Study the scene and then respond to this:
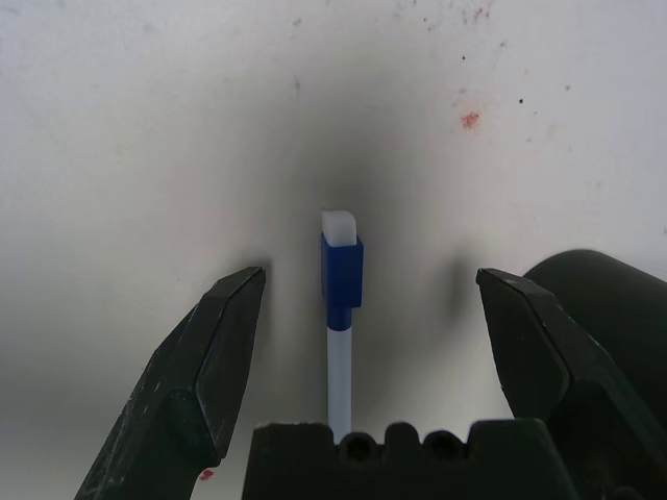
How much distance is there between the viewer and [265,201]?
0.12 metres

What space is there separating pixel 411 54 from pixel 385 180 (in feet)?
0.12

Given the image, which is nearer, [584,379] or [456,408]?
[584,379]

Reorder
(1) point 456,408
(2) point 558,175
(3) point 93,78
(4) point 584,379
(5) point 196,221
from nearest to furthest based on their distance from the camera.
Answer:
(4) point 584,379
(3) point 93,78
(5) point 196,221
(2) point 558,175
(1) point 456,408

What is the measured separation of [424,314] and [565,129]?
0.08m

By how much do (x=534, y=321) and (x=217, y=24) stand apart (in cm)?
10.3

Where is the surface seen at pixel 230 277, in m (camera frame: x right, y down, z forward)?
(-0.028, 0.009, 0.116)

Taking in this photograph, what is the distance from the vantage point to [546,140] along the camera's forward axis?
13.7cm

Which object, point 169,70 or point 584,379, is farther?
point 169,70

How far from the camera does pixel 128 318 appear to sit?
5.03 inches

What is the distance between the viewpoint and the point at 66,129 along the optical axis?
0.10 m

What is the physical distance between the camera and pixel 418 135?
0.411 ft

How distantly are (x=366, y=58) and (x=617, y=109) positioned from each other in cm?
9.2

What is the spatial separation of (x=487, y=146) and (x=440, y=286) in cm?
5.2

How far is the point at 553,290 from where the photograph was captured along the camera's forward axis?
0.15 metres

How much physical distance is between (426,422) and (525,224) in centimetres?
9.8

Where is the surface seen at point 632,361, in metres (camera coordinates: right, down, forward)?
(0.089, 0.034, 0.120)

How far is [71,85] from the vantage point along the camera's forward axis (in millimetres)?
98

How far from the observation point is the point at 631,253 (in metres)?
0.17

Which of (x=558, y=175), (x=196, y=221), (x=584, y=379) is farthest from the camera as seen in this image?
(x=558, y=175)

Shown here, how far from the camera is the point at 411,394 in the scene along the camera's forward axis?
0.570ft

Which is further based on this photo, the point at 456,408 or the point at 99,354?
the point at 456,408

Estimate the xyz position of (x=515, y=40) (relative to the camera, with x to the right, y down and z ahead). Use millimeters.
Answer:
(55, -61, 120)
